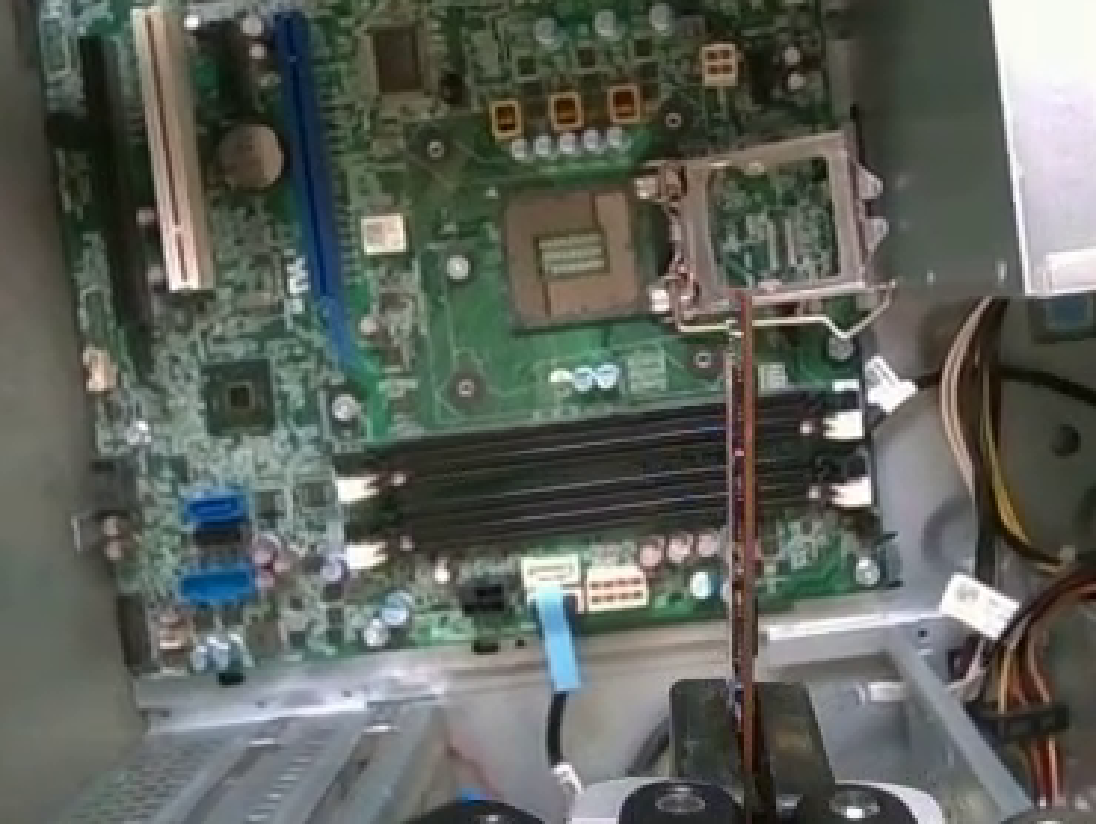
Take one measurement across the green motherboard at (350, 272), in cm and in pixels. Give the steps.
True size ≈ 24.5 cm
Opposite edges: (77, 298), (855, 226)
Size in the image = √((855 - 77)² + (298 - 226)²) = 781 px
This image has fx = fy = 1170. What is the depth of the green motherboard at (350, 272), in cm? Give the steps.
Distance from the camera = focal length · true size / size in the image = 1170 · 24.5 / 781 = 36.7 cm
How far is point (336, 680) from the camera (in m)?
0.39
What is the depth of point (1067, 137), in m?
0.23
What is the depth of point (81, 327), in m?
0.37
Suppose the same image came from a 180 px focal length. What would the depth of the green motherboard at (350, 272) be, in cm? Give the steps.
Distance from the camera = focal length · true size / size in the image = 180 · 24.5 / 781 = 5.6 cm
